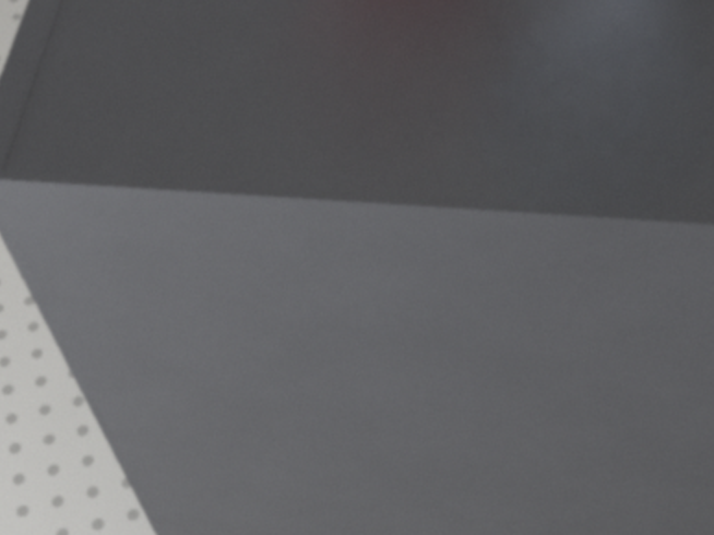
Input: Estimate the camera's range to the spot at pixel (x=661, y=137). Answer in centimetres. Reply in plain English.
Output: It's 40.3 cm away.
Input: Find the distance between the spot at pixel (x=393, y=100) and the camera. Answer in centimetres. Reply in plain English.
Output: Roughly 41.7 cm from the viewpoint.
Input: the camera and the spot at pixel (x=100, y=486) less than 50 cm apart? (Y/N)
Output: N
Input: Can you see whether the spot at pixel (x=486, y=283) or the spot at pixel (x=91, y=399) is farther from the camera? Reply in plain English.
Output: That's the spot at pixel (x=91, y=399).
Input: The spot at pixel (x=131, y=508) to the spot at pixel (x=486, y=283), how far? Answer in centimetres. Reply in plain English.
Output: The distance is about 58.8 cm.
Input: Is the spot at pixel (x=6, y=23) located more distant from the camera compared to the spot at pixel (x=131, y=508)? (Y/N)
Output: Y
